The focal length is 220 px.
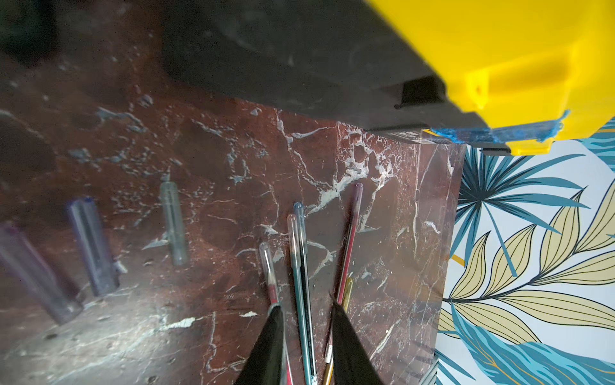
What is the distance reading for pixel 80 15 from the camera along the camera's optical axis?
0.100 m

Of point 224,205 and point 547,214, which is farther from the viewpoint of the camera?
point 547,214

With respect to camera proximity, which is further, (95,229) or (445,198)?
(445,198)

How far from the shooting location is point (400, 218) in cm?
36.6

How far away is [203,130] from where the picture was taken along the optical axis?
141 mm

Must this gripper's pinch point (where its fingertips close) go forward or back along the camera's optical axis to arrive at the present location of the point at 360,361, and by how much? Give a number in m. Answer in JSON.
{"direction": "back", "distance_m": 0.031}

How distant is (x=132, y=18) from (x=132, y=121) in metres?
0.049

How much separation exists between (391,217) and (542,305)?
20.50 inches

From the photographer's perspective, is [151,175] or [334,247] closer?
[151,175]

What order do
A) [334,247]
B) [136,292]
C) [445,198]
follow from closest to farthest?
[136,292] < [334,247] < [445,198]

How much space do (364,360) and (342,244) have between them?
0.640 feet

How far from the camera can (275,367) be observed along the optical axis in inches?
2.93

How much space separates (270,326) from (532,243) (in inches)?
29.56

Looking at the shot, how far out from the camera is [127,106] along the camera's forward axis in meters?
0.115

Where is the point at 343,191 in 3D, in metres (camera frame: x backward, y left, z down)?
(-0.249, -0.042, 0.000)

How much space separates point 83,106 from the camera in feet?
0.340

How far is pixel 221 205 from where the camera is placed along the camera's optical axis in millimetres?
154

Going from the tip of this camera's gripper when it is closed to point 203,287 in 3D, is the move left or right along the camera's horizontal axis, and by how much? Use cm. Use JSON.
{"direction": "left", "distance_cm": 7.3}

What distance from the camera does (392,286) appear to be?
0.372m

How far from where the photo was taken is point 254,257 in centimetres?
17.7

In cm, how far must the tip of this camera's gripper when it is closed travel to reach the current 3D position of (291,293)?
12.3

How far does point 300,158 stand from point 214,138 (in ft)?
0.258

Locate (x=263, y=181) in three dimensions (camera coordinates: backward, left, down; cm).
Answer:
(-17.6, 3.6, -0.8)

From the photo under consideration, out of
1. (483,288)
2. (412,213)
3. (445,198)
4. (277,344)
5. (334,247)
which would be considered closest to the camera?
(277,344)

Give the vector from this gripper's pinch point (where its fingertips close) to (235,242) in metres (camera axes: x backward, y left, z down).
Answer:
(-0.070, 0.054, -0.014)

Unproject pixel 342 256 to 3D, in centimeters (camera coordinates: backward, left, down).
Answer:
(-26.1, -4.3, 7.3)

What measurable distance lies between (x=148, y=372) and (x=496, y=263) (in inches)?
30.34
